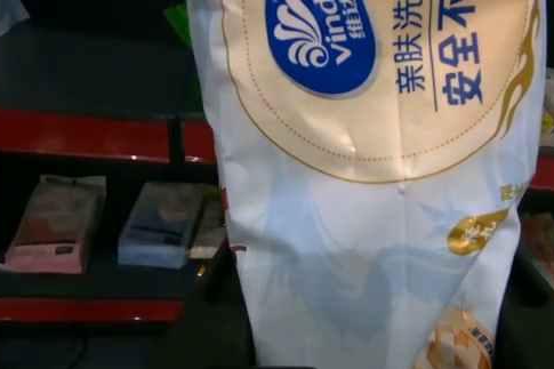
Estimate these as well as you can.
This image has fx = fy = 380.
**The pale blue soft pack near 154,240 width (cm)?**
about 11.6 centimetres

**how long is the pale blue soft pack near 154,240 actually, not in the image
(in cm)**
about 17.0 centimetres

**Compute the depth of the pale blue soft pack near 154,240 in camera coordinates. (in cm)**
about 68.1 centimetres

